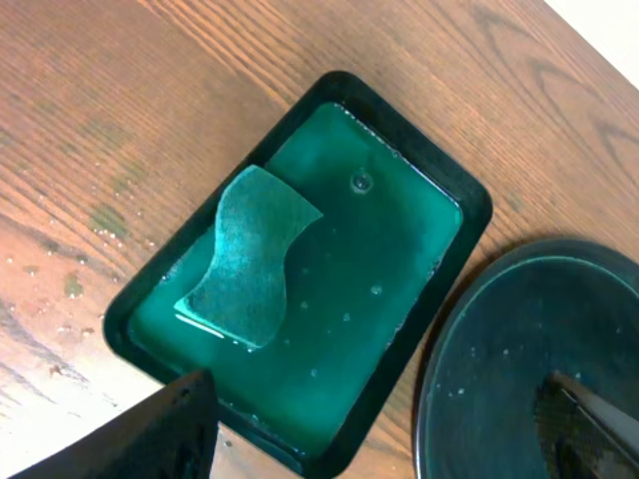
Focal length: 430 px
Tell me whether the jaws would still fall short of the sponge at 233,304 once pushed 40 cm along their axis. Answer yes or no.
no
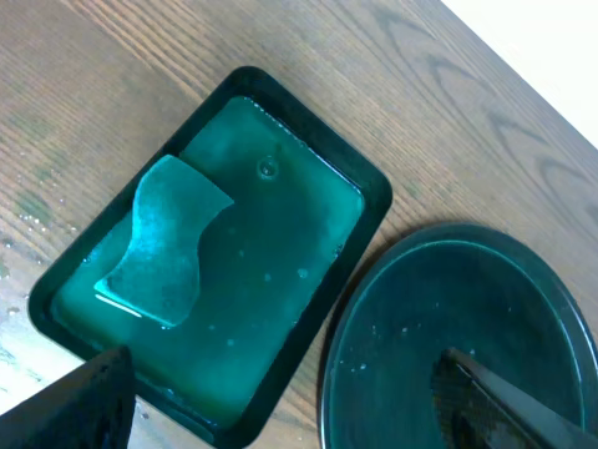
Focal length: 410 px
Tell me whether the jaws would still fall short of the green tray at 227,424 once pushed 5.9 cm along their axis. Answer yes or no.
yes
